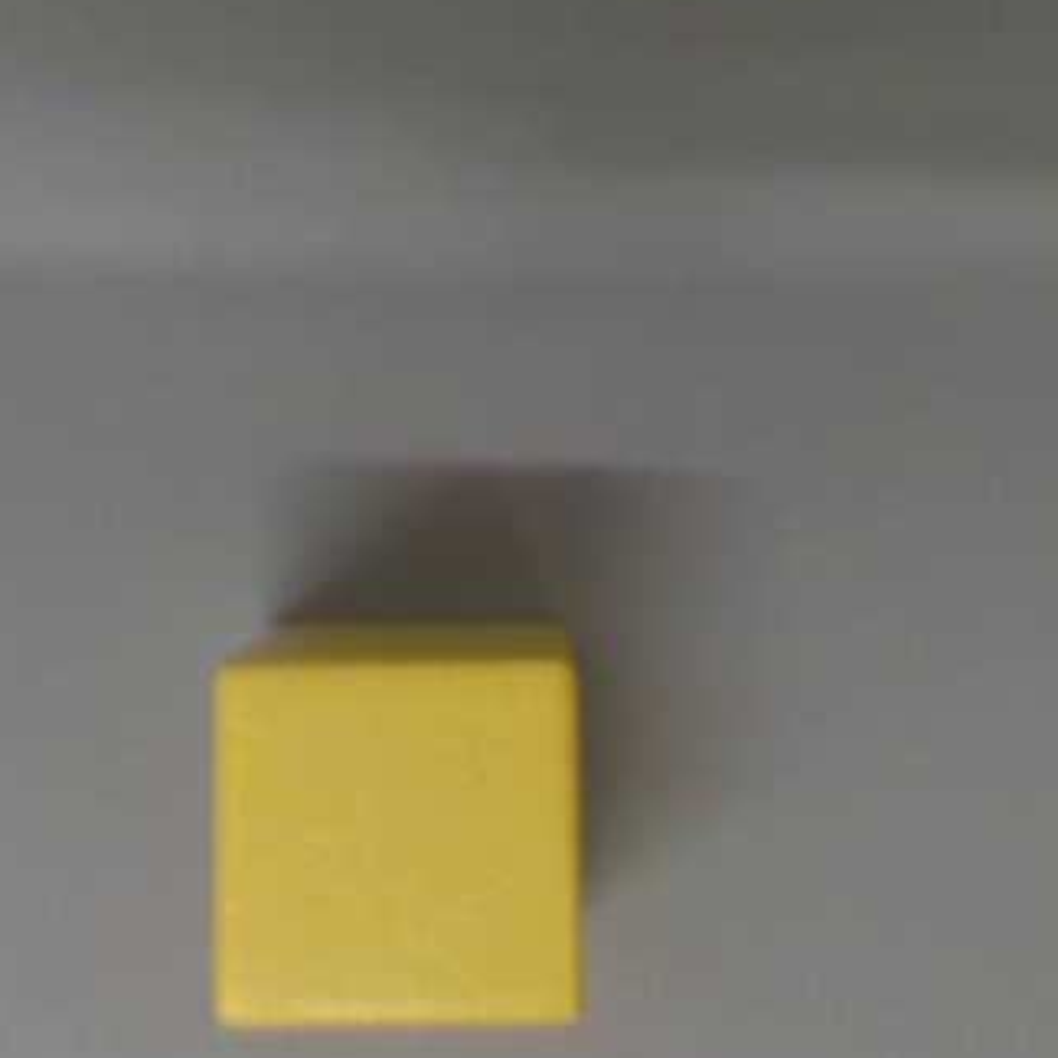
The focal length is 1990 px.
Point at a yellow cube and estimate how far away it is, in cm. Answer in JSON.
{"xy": [393, 755], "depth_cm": 24.1}
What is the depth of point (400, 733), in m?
0.24
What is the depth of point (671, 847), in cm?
28.4
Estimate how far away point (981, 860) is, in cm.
28.3
